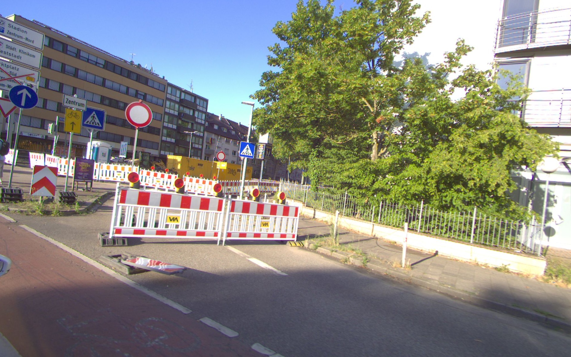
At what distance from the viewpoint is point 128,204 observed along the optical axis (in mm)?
5491

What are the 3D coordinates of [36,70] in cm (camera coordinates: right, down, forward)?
(-1032, -458, 1209)

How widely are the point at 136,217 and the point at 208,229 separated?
7.04 feet

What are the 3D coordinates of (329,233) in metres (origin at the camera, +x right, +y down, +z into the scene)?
(1.40, 1.47, 9.62)

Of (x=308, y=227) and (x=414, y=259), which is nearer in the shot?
(x=414, y=259)

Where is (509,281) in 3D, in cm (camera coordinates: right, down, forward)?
(479, 196, 631)

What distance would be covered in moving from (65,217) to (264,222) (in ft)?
18.6

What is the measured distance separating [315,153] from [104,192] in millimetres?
10113

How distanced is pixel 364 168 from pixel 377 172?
48 centimetres

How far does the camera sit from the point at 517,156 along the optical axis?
24.4 feet

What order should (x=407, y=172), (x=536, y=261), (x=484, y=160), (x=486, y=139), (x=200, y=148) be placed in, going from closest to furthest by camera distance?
1. (x=536, y=261)
2. (x=486, y=139)
3. (x=484, y=160)
4. (x=407, y=172)
5. (x=200, y=148)

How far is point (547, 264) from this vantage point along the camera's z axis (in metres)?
7.94

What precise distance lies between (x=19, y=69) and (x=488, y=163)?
16.9 meters

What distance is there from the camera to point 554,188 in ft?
34.4

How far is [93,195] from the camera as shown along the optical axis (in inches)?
436

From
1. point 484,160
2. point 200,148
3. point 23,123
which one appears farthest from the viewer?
point 200,148

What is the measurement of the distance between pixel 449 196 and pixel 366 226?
2695mm

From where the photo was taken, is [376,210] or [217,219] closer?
[376,210]

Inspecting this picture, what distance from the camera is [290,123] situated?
16.2 meters

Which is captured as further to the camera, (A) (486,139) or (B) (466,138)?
(B) (466,138)

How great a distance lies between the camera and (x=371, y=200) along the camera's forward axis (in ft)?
32.6

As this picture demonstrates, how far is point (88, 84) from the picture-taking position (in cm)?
4677

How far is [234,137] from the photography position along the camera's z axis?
7979 centimetres
